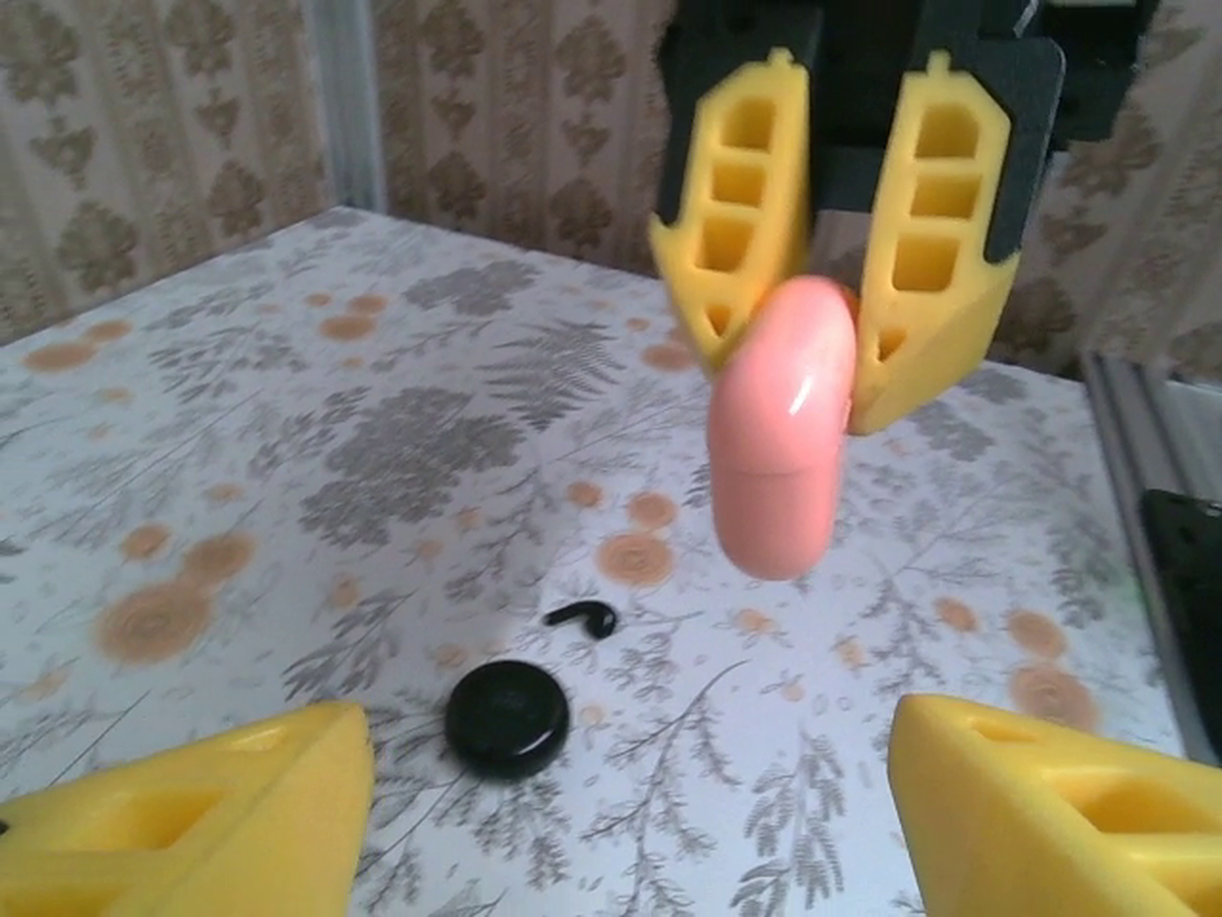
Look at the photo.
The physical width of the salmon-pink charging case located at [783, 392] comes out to 22 millimeters.
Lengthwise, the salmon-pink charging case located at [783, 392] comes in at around 56 millimeters.
